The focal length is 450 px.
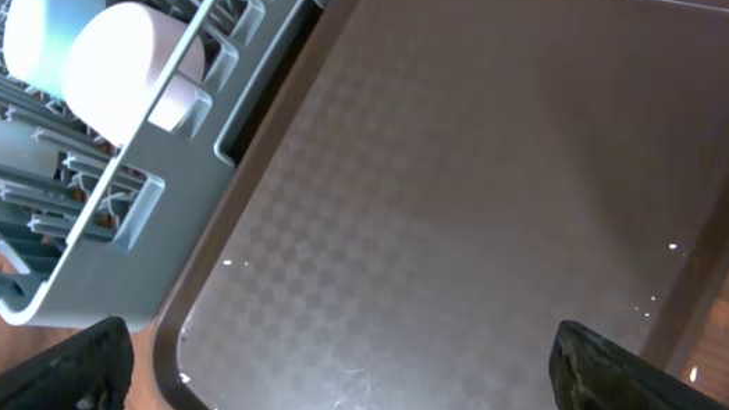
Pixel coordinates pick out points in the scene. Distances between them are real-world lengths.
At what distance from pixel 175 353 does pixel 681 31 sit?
0.409m

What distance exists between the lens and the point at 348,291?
1.017ft

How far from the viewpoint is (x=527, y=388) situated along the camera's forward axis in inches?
10.20

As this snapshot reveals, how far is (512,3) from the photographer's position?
0.316 metres

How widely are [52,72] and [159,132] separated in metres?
0.158

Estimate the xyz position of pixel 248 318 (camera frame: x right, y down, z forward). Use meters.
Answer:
(-0.087, 0.085, 0.333)

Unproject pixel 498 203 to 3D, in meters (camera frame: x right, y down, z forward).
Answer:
(0.083, -0.001, 0.289)

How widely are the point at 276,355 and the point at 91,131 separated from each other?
0.307 meters

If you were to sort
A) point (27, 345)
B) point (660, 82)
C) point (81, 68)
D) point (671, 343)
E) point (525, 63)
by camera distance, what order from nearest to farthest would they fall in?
1. point (671, 343)
2. point (660, 82)
3. point (525, 63)
4. point (81, 68)
5. point (27, 345)

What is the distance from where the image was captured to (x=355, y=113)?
0.340 metres

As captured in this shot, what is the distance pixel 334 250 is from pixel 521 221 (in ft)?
0.409

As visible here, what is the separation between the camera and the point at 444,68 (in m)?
0.323

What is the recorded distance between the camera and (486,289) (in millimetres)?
279

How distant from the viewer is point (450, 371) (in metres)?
0.275

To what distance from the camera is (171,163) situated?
317 mm

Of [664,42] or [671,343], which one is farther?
[664,42]

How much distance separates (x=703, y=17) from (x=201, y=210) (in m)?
0.359

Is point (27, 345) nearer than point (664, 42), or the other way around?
point (664, 42)

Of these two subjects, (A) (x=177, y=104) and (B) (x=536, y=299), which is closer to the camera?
(B) (x=536, y=299)

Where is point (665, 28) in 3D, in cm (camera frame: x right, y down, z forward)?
(18.0, -10.6, 27.8)

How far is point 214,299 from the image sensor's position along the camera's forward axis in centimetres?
34.7

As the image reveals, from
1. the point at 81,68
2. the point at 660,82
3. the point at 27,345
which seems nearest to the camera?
the point at 660,82
